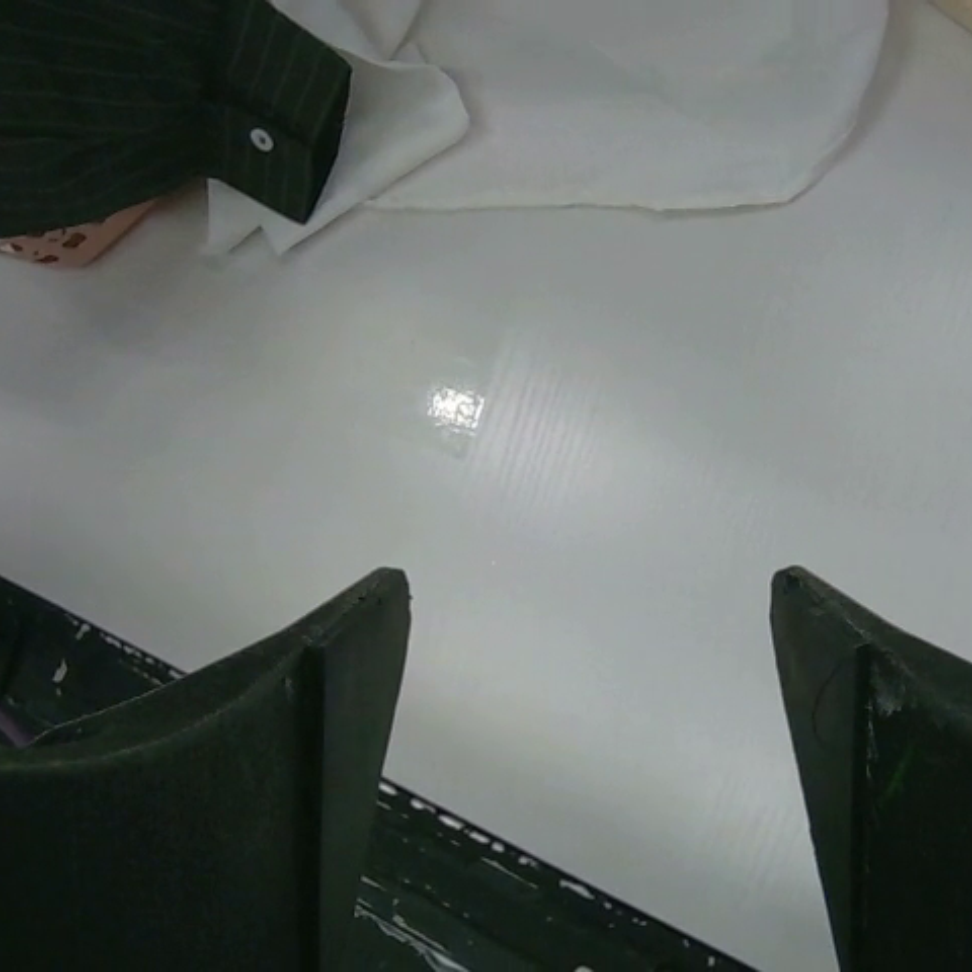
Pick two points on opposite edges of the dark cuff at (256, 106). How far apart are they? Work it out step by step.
Actual span ≈ 6.4 cm
Edge pixels: (209, 98), (342, 122)
Span in the image = √((342 − 209)² + (122 − 98)²) = 135 px
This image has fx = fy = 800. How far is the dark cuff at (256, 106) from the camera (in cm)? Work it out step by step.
Distance = focal length × actual span ÷ span in the image = 800 × 6.4 ÷ 135 = 37.9 cm
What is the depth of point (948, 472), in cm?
33.6
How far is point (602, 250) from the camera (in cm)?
38.8
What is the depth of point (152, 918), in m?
0.067
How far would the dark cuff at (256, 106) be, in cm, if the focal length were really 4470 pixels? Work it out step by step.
Distance = focal length × actual span ÷ span in the image = 4470 × 6.4 ÷ 135 = 211.9 cm
